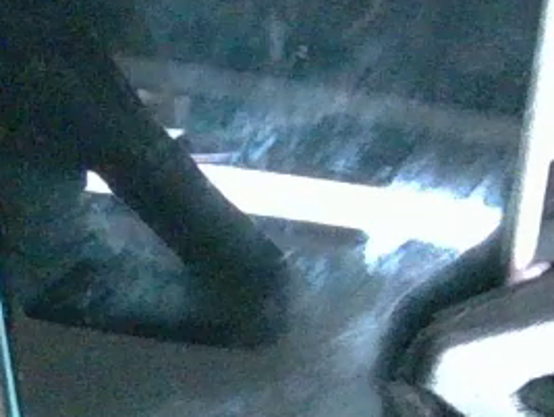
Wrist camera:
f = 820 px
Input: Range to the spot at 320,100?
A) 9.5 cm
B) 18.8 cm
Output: A
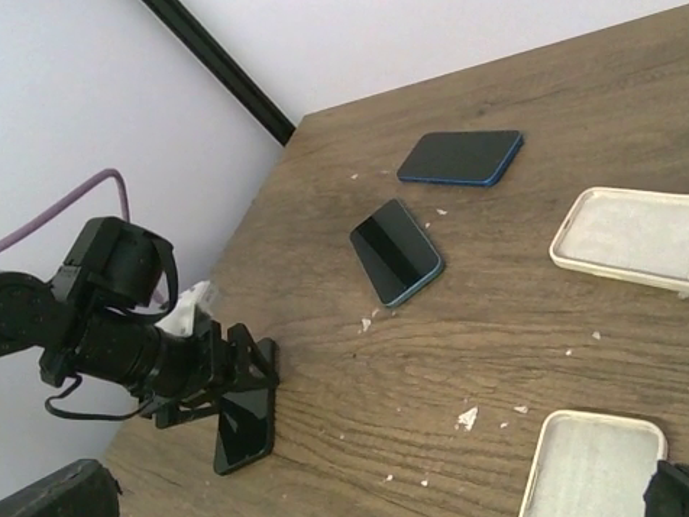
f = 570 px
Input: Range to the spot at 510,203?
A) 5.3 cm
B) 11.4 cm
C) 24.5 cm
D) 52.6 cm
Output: D
